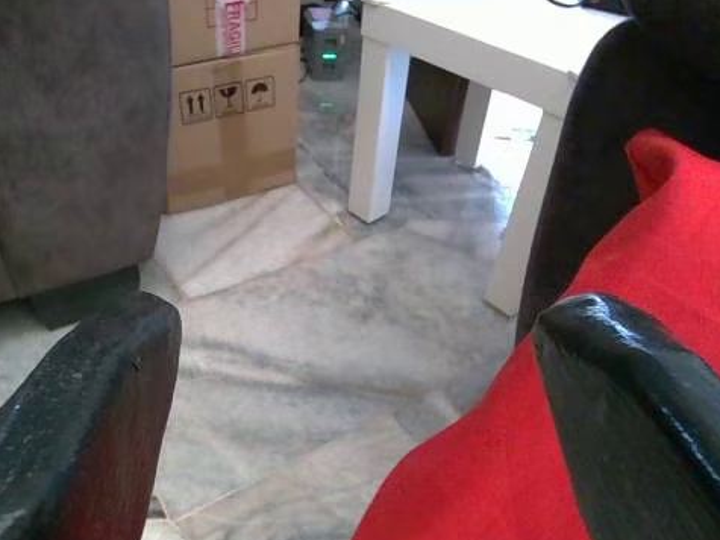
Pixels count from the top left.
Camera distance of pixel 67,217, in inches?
The camera is 26.8 in from pixel 67,217.
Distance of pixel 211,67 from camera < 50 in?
yes
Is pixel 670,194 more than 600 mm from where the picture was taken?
no
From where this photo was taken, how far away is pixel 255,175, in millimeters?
Pixel 255,175 sits about 1042 mm away.
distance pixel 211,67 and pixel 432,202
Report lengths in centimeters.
Looks like 43.9 cm.
